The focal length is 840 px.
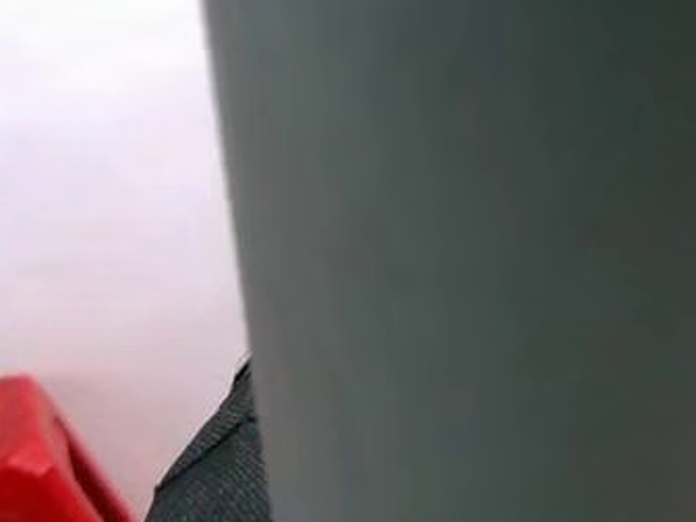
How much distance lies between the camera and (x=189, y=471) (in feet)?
0.25

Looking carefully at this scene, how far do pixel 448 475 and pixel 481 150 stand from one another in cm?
2.0

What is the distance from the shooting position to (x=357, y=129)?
0.141 feet

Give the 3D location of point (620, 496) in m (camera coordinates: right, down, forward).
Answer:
(0.015, 0.013, 0.047)

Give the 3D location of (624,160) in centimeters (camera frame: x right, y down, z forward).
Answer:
(1.4, -0.5, 4.0)

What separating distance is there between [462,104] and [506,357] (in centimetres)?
1.4

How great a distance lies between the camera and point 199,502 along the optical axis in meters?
0.07

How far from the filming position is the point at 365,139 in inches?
1.69

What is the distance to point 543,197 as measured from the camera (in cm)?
4.1

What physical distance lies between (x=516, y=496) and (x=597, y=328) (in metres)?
0.01

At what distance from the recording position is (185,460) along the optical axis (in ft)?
0.26

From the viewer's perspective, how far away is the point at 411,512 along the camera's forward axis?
5.3 cm

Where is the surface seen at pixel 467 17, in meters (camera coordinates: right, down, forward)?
(0.006, -0.011, 0.038)

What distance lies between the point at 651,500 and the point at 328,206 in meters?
0.03

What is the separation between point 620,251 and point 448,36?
1.4cm

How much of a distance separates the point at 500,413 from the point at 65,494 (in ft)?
3.44

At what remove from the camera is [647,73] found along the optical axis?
3.8cm

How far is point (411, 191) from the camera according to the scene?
4.3 cm
